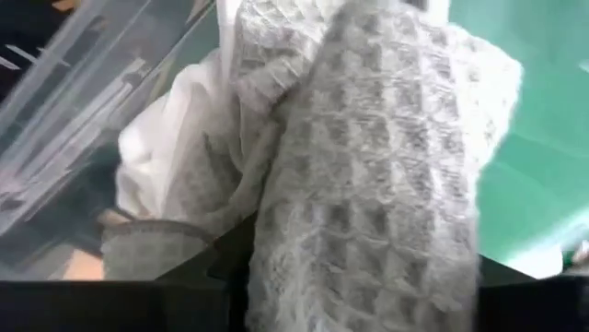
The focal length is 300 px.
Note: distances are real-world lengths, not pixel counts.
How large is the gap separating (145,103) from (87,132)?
0.060 metres

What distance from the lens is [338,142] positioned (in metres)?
0.069

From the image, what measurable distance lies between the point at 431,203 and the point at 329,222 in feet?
0.071

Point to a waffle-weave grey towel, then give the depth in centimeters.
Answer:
[386, 175], 6.4 centimeters

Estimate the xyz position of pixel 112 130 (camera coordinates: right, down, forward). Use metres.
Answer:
(-0.160, -0.032, 0.255)

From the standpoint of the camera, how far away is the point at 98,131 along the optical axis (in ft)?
0.840

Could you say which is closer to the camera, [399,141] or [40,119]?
[399,141]

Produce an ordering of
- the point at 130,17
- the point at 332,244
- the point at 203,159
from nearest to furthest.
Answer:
1. the point at 332,244
2. the point at 203,159
3. the point at 130,17

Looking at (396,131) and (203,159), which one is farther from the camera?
(203,159)

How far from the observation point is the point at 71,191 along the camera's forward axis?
0.901 ft

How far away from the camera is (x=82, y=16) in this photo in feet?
0.745

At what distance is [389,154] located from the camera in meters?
0.066

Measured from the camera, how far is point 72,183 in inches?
10.71

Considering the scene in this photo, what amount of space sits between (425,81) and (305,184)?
3.9cm

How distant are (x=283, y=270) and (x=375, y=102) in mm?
43

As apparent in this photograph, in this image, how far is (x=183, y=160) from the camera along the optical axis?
11.5 centimetres

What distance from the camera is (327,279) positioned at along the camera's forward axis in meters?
0.061

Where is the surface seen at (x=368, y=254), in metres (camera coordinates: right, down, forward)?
(0.014, 0.017, 0.060)
